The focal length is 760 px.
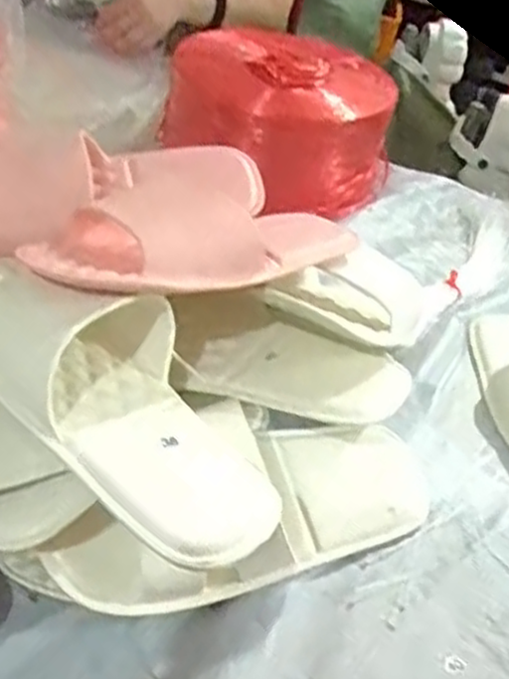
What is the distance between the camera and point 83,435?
0.41m

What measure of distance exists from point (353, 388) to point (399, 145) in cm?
117.5

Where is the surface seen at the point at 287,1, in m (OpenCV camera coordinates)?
(0.058, -0.577, 1.351)

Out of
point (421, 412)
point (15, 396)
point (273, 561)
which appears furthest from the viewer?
point (421, 412)

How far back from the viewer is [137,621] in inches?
17.73

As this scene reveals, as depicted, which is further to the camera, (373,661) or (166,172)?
(166,172)

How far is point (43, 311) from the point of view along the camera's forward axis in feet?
1.37

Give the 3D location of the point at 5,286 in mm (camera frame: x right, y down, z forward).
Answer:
(-143, -30, 444)

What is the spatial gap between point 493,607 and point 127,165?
0.40 m

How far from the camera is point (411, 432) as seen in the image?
60.4 cm

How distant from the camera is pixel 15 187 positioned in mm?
552

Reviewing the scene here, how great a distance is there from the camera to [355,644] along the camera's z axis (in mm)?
455

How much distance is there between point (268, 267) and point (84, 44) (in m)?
0.75

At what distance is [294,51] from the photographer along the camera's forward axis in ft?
3.12

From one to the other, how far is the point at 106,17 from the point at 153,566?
3.327 feet

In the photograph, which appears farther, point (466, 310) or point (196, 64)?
point (196, 64)

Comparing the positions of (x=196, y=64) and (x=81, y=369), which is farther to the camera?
(x=196, y=64)

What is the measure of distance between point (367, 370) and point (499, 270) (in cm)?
40.0

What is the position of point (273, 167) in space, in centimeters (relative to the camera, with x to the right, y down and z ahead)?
(2.2, -19.4, 88.2)

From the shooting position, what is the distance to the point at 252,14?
4.284 ft

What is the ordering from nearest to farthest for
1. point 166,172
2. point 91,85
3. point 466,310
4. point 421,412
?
1. point 166,172
2. point 421,412
3. point 466,310
4. point 91,85

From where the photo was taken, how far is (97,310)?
1.398 ft

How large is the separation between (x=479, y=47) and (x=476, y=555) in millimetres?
1232
